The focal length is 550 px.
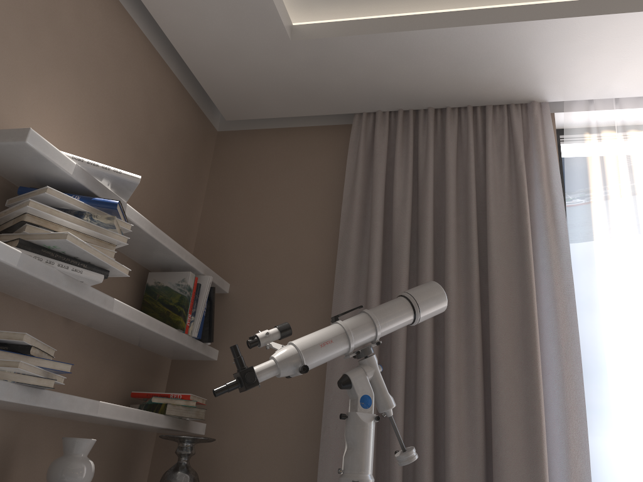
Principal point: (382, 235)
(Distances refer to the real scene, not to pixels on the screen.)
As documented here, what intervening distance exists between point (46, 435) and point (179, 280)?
73 cm

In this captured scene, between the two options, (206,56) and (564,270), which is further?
(206,56)

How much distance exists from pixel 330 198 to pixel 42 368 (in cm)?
157

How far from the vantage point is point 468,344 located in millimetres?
2262

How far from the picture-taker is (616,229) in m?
2.40

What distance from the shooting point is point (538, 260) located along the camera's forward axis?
2.42 metres

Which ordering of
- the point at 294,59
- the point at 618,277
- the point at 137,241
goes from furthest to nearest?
1. the point at 294,59
2. the point at 618,277
3. the point at 137,241

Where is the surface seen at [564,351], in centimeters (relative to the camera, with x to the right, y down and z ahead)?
(72, 46, 219)

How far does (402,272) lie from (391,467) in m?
0.79

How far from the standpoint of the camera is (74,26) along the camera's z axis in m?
2.02

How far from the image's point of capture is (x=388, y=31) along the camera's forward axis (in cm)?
236

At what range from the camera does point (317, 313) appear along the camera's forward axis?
258 cm

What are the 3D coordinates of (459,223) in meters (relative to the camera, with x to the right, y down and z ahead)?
(0.35, -0.06, 2.54)

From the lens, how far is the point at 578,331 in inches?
88.2

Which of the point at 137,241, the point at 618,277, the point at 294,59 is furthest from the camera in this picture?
the point at 294,59

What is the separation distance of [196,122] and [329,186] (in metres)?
0.77

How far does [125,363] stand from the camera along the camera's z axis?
7.43 feet

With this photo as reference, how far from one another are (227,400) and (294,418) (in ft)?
1.07

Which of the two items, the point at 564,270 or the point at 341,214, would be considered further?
the point at 341,214

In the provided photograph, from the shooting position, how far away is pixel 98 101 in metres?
2.13

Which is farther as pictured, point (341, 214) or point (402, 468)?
point (341, 214)

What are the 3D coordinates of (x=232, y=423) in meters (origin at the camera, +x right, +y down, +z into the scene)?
(-0.66, 0.83, 2.44)

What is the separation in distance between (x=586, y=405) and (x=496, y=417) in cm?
39
